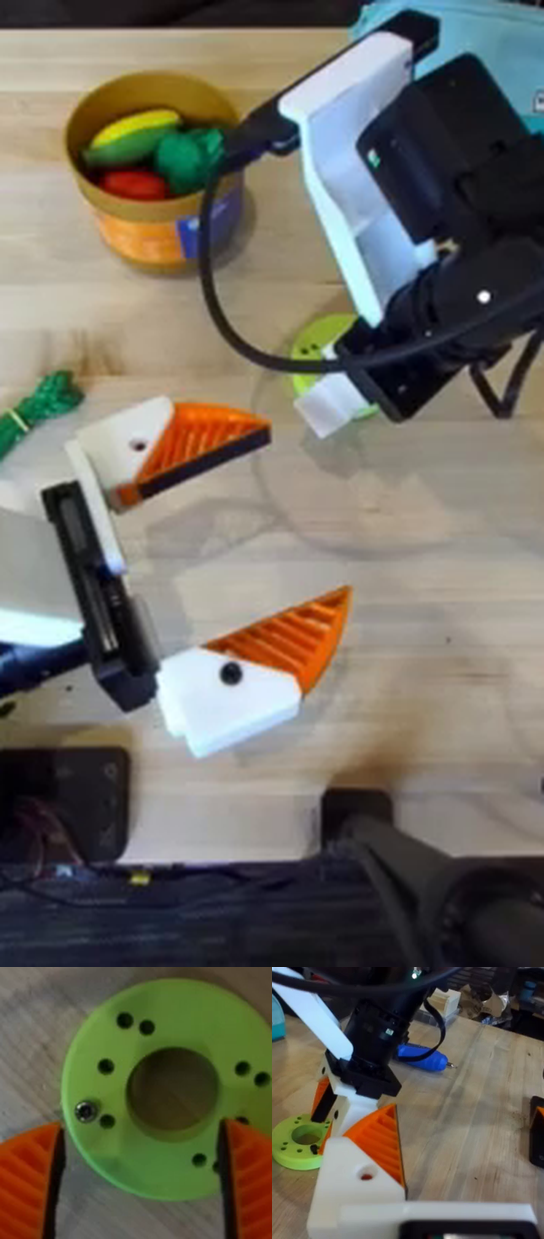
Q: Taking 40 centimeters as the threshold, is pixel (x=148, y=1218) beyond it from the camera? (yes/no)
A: No.
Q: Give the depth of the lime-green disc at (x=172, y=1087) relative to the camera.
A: 22.2 centimeters or so.
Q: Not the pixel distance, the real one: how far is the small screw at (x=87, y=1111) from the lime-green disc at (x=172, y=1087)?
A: About 4.0 centimeters.
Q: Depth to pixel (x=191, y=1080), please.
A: 22.1 centimeters from the camera.
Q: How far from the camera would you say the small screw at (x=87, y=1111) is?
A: The depth is 20.5 centimeters.
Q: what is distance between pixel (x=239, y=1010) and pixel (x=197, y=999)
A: About 1.7 centimeters.
